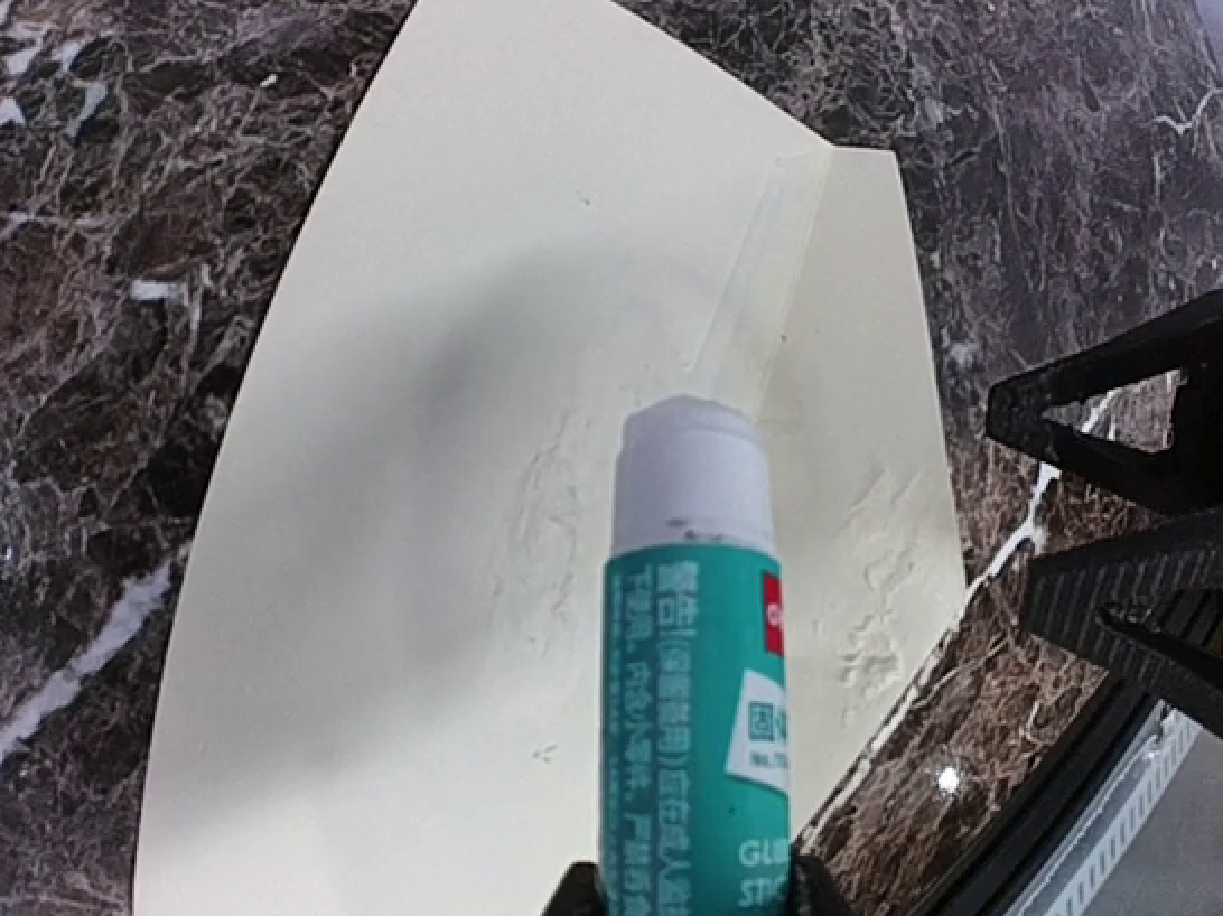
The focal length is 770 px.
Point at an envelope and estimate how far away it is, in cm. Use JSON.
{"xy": [570, 227], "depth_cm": 15.6}
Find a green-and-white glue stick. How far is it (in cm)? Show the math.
Position in the image: (693, 668)
Endpoints: (603, 708), (785, 705)
Apparent span = √((785 − 603)² + (708 − 705)²) = 182 px
Real span ≈ 2.1 cm
Depth = focal length × real span ÷ apparent span = 770 × 2.1 ÷ 182 = 8.9 cm
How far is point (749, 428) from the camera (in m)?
0.100
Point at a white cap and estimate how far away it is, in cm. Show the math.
Position in the image: (693, 480)
Endpoints: (617, 475), (767, 475)
Apparent span = 767 − 617 = 150 px
Real span ≈ 1.9 cm
Depth = focal length × real span ÷ apparent span = 770 × 1.9 ÷ 150 = 9.8 cm
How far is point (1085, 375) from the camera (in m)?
0.172
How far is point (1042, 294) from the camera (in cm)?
25.7
